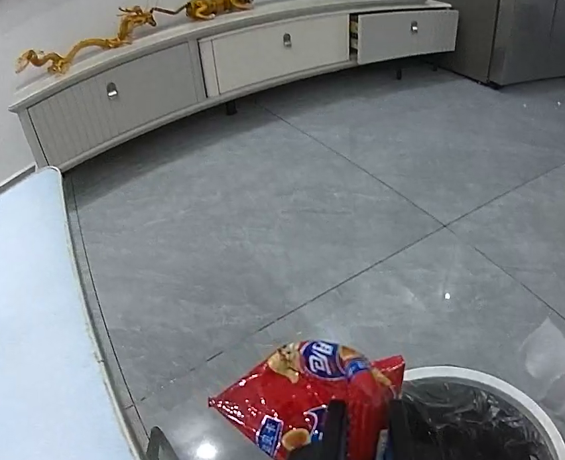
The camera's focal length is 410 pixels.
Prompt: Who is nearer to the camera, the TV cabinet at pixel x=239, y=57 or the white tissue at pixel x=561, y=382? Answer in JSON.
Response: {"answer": "white tissue"}

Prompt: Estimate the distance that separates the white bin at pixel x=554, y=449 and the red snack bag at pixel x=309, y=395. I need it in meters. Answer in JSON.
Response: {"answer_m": 0.32}

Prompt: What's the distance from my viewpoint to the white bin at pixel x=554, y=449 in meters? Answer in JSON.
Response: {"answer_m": 0.27}

